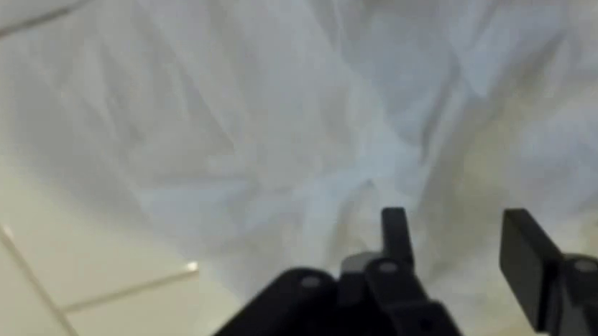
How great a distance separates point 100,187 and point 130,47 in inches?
2.23

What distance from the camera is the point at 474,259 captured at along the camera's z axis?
0.217 m

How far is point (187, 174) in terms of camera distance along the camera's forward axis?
208mm

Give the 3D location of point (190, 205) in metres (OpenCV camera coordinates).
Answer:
(-0.042, 0.015, 0.213)

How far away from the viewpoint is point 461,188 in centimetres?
20.4

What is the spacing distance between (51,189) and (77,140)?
0.080 feet

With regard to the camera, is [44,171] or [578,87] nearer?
[578,87]

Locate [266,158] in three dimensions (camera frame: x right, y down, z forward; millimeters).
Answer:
(-12, -4, 204)

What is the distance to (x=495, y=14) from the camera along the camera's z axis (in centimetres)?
17.8

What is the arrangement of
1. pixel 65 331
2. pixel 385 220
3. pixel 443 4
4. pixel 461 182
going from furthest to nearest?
pixel 65 331 > pixel 461 182 > pixel 443 4 > pixel 385 220

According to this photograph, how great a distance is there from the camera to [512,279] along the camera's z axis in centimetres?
16.1

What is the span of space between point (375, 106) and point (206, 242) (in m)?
0.088

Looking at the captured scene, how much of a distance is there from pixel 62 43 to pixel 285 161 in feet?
0.279

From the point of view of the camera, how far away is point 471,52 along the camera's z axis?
0.602 ft

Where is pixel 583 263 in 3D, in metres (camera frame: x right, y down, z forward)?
(0.069, 0.023, 0.121)

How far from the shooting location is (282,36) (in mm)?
185

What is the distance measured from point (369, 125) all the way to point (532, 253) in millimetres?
79

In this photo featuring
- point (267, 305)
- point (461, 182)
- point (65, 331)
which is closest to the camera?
point (267, 305)

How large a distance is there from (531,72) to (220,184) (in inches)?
4.89

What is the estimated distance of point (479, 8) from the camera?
0.178m

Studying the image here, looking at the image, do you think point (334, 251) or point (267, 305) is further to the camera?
point (334, 251)

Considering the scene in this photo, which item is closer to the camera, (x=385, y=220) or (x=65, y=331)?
(x=385, y=220)

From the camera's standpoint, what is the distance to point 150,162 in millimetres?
207
